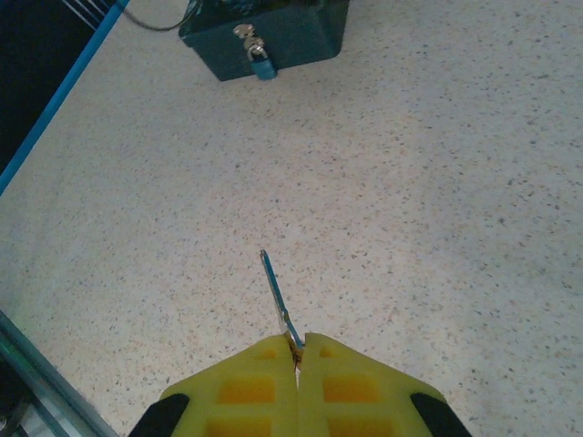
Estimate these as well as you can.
The padlock @ (262, 66) and the silver hasp @ (244, 35) sit about 0.04 meters from each other.
In this photo, of the silver hasp @ (244, 35) and the point at (404, 229), the one closer to the camera is the point at (404, 229).
The depth of the dark teal box @ (291, 32) is 0.36 meters.
The point at (465, 90) and the dark teal box @ (291, 32) sit about 0.18 meters from each other.
The z-distance from the camera to the point at (349, 37) is 0.39 meters.
The estimated depth of the point at (465, 90) from the camera is 0.31 meters.
